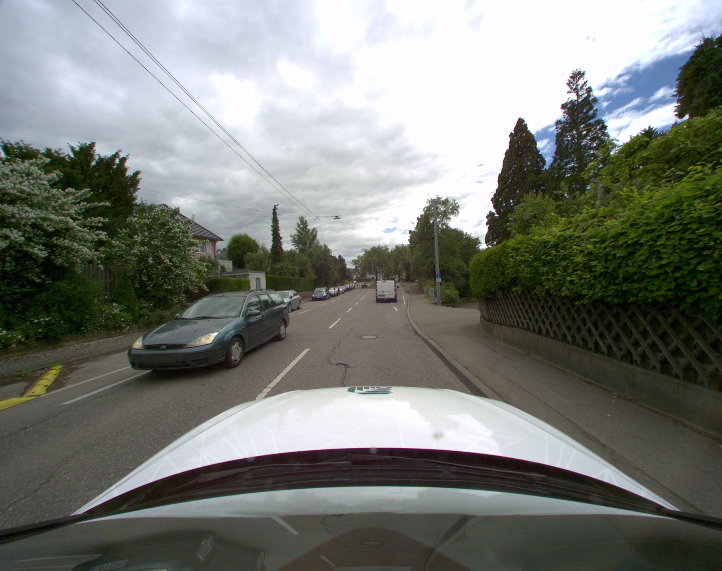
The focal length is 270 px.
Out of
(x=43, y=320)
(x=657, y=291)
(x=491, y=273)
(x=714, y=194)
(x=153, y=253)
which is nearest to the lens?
(x=714, y=194)

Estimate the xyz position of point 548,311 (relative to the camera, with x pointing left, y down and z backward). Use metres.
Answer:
(-3.05, 0.46, -4.53)

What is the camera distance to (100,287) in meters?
8.75

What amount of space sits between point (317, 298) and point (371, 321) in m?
21.3

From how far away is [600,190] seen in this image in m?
5.63

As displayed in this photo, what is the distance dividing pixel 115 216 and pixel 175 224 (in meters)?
4.38

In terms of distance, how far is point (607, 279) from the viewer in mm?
3187

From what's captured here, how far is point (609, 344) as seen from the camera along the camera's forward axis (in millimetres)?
3379

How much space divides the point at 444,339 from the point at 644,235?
4.44 m

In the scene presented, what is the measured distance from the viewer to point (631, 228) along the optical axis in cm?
283

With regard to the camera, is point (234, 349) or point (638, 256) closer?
point (638, 256)

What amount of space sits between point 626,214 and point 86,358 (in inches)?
406

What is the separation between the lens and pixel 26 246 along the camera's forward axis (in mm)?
7084

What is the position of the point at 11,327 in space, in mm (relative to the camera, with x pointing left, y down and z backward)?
(8646, 1042, -6587)

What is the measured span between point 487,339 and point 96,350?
9.95m

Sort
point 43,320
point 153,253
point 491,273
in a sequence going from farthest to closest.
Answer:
point 153,253 → point 43,320 → point 491,273

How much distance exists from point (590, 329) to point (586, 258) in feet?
3.63

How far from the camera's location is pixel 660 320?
9.25 ft

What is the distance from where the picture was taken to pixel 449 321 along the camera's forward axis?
9870 millimetres

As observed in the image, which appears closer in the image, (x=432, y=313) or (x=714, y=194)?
(x=714, y=194)

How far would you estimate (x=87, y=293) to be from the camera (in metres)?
8.21

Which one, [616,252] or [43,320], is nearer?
[616,252]

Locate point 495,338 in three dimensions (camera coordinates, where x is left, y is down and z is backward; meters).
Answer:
(-3.09, 1.28, -6.45)
